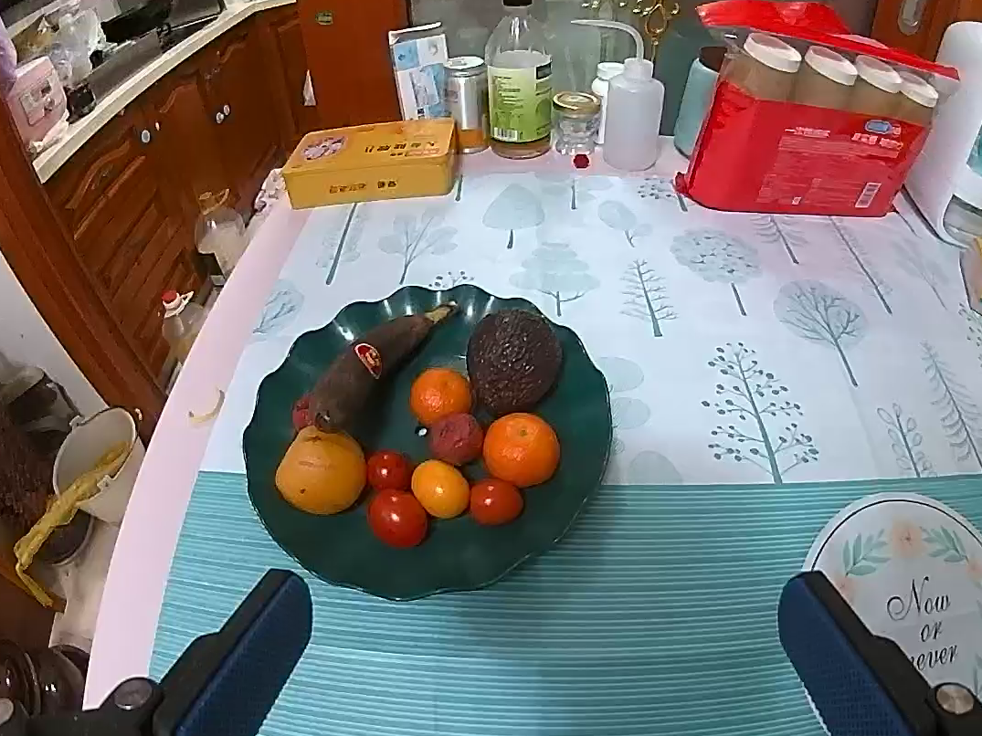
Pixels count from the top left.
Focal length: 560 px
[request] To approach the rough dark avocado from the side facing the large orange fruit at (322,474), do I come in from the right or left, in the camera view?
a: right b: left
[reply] b: left
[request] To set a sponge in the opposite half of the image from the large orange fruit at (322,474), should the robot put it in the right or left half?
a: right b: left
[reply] a: right
